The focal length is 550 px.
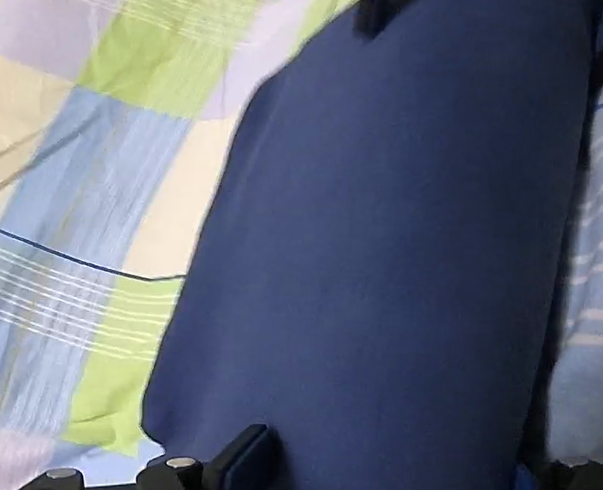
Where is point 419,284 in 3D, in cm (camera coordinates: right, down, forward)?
(2.8, 0.9, 13.0)

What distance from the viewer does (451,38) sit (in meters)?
0.151

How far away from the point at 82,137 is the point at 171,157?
0.095m

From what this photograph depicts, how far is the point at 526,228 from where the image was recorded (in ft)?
0.426

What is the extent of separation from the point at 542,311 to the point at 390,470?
0.180 ft

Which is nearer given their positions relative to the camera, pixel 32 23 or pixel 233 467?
pixel 233 467

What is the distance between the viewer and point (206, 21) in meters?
0.577

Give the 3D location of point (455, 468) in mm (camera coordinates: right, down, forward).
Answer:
(32, 47, 108)

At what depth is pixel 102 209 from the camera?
0.511 metres

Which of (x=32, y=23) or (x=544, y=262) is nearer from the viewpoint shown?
(x=544, y=262)

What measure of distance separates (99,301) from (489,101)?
426mm

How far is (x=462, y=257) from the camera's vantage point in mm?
129

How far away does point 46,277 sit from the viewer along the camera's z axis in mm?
480

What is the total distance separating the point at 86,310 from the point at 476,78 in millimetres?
429

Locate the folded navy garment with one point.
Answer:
(398, 242)

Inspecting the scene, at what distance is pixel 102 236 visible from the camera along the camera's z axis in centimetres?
50.4

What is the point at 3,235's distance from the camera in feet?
1.556

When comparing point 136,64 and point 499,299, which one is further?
point 136,64
